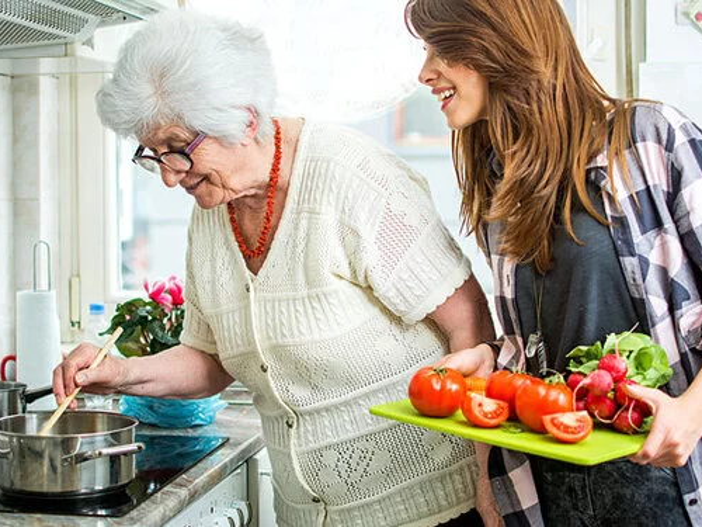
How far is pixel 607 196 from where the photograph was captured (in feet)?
4.72

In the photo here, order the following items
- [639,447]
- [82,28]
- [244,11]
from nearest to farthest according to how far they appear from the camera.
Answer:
[639,447] → [82,28] → [244,11]

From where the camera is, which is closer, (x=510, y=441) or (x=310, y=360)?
(x=510, y=441)

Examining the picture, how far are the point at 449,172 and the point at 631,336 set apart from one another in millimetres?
1269

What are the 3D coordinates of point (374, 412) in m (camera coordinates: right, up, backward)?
(0.03, -0.19, -1.49)

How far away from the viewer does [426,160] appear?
105 inches

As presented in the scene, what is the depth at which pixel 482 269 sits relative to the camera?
259 centimetres

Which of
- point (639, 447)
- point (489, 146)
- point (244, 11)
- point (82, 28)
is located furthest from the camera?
point (244, 11)

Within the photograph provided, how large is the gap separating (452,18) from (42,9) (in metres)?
0.79

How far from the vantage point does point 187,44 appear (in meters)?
1.59

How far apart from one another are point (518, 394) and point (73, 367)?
75cm

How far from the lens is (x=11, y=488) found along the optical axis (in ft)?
5.53

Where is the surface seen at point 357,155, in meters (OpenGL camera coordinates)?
(0.01, 0.16, -1.69)

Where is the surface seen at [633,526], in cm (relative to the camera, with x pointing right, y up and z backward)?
(35, -33, -143)

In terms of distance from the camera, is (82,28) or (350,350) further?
(82,28)

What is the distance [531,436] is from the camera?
134 cm

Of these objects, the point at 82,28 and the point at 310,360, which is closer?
the point at 310,360

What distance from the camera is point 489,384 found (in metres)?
1.44

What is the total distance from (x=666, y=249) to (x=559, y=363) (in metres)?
0.21

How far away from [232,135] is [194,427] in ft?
2.59

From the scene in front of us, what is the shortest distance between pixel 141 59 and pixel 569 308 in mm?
677

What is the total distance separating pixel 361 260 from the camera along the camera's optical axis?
5.38ft

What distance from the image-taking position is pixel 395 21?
97.5 inches
